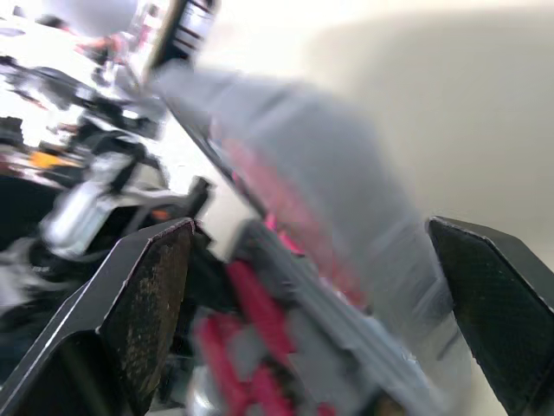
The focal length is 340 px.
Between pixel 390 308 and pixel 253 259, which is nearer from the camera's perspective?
pixel 390 308

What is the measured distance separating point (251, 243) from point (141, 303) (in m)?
0.202

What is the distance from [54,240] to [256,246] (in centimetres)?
13.1

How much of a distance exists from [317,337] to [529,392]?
0.143 meters

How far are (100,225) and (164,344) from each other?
0.487ft

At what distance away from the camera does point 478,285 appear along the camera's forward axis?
0.235 feet

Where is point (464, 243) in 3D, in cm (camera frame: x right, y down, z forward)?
(4.3, 0.8, 7.6)

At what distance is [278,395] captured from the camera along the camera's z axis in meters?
0.198

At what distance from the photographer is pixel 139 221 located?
0.726 feet

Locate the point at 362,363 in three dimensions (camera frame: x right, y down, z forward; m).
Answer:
(0.043, 0.079, 0.170)

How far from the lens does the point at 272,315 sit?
218 mm

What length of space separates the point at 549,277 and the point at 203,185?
0.214 meters

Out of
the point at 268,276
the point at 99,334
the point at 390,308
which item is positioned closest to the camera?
the point at 99,334

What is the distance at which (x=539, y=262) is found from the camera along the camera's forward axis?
0.211ft

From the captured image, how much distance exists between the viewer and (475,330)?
0.241ft

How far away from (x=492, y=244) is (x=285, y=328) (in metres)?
0.165

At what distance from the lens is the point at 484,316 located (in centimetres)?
7.0

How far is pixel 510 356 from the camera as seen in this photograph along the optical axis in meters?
0.064

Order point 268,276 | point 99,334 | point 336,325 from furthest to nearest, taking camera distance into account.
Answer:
point 268,276 → point 336,325 → point 99,334

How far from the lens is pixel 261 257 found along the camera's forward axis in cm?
25.1

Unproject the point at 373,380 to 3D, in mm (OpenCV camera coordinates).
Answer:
(47, 83, 162)

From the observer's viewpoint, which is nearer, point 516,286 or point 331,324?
point 516,286
